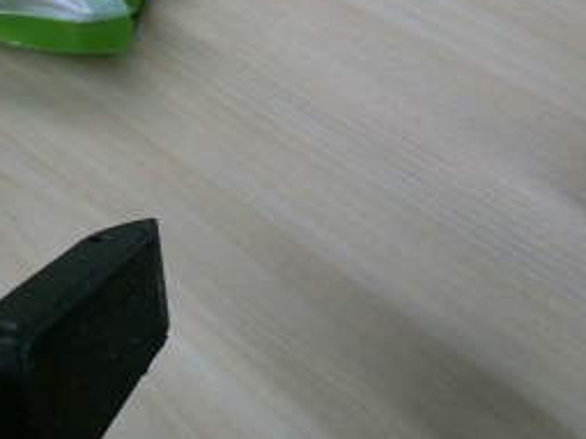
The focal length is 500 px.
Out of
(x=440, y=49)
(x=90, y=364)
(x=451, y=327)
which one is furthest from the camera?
(x=440, y=49)

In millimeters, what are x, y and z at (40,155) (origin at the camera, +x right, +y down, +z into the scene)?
(-89, -23, 189)

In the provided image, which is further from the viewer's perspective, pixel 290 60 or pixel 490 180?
pixel 290 60

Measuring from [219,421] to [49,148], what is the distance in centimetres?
11.4

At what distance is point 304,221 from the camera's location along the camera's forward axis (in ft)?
0.512

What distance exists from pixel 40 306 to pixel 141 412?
0.097 meters

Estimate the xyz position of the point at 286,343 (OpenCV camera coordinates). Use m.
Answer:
(-0.001, 0.036, 0.147)

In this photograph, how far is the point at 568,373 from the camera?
12.5cm

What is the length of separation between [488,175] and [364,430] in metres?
0.082

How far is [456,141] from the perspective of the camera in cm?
15.1

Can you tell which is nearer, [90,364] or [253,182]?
[90,364]

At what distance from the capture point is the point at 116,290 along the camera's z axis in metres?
0.079

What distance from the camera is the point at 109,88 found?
7.48 inches

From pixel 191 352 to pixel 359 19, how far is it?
123 millimetres

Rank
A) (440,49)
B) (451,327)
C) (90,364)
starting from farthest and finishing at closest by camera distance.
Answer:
(440,49)
(451,327)
(90,364)

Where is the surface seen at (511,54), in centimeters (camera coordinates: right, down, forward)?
(7.1, -5.4, 15.4)

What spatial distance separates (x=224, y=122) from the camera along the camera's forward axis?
17.4 cm

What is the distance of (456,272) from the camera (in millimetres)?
140

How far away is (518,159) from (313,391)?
9.1cm

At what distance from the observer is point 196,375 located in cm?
15.1

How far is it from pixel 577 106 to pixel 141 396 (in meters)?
0.158

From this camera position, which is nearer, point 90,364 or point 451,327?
point 90,364

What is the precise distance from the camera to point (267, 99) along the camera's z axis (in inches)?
6.77
